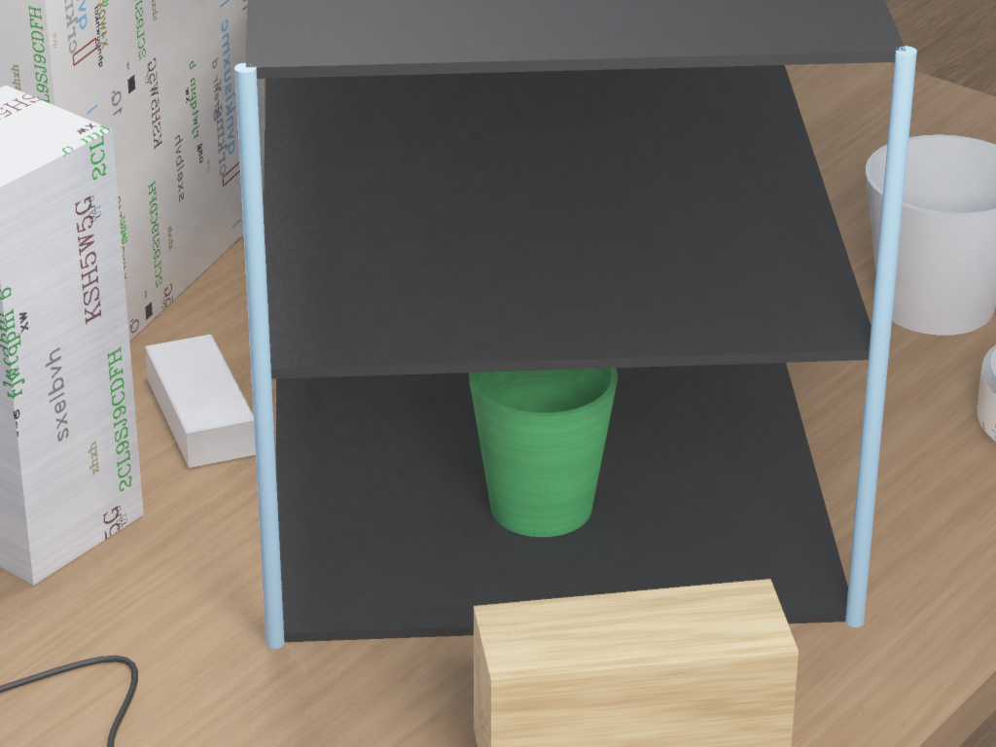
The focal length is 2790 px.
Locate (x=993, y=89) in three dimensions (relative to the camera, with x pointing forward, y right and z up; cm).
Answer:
(332.6, 59.0, 33.8)

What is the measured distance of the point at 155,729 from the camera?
123.0 cm

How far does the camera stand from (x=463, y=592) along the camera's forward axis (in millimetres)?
1306

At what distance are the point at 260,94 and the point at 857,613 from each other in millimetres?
493

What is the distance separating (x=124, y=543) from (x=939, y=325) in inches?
18.06

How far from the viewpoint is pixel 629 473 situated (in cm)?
138.8

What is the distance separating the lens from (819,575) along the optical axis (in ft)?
4.324

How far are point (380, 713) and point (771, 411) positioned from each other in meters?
0.304

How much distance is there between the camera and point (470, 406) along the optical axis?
1439 millimetres

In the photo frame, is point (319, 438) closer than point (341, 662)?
No

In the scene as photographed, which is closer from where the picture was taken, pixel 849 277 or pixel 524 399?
pixel 849 277

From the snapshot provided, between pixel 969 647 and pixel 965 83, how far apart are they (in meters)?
2.142

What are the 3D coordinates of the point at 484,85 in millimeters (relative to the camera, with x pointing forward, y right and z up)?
(1427, -7, 147)

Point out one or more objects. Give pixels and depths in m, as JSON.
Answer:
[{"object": "cup", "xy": [543, 448], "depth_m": 1.306}]

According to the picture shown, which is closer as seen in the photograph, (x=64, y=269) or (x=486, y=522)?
(x=64, y=269)

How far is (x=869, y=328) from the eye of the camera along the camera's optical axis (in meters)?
1.231

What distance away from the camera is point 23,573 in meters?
1.318

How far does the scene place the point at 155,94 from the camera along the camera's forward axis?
1462mm
